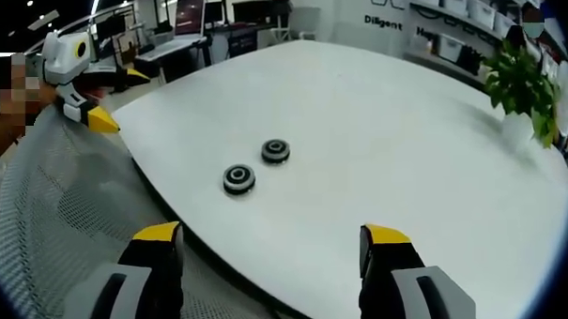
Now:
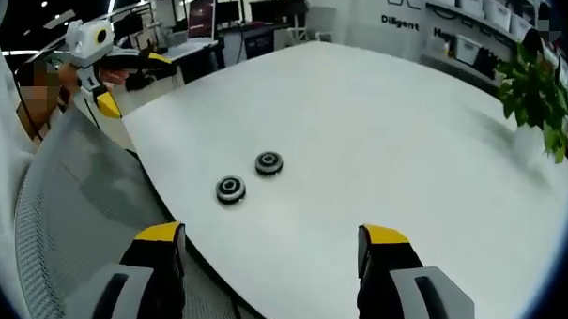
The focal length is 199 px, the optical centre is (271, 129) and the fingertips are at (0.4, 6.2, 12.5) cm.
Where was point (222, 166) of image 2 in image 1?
[224, 157]
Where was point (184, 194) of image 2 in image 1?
[186, 188]
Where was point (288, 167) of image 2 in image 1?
[294, 155]
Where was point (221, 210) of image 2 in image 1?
[229, 201]
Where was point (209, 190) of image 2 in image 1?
[216, 180]
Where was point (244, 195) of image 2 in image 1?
[253, 185]
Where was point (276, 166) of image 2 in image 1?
[283, 154]
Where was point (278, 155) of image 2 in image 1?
[285, 142]
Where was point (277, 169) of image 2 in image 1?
[284, 156]
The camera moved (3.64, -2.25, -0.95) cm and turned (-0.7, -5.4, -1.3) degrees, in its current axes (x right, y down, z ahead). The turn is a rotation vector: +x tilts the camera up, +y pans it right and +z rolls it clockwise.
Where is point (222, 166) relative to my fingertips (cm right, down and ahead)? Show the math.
Same point in image 1: (224, 157)
Lens distortion: small
Corrected for the turn = (224, 157) rotated by (0.7, 5.4, 1.3) degrees = (243, 153)
Shift in x = 243 - 222 = 21 px
Pixels from centre = 243 - 271 = -28 px
Depth = (focal length · move right - pixels from centre · move ahead) / shift = (199 · 3.64 - (-28) · (-0.95)) / 21 = (724.36 - 26.6) / 21 = 697.76 / 21 = 33.2 cm
Right of the camera ≈ -8.4 cm
Down from the camera ≈ 6.5 cm
Offset = (right, down, depth) - fingertips = (-8.4, 6.5, 33.2) - (0.4, 6.2, 12.5) = (-8.8, 0.3, 20.7) cm
Between the fingers? no
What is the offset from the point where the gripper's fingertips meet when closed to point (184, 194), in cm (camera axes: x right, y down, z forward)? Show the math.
Same point in image 1: (186, 188)
Lens distortion: too large to triangulate
Depth by eye ≈ 27.8 cm
Right of the camera ≈ -13.7 cm
Down from the camera ≈ 10.3 cm
Offset = (right, down, depth) - fingertips = (-13.7, 10.3, 27.8) - (0.4, 6.2, 12.5) = (-14.1, 4.1, 15.3) cm
Between the fingers? no
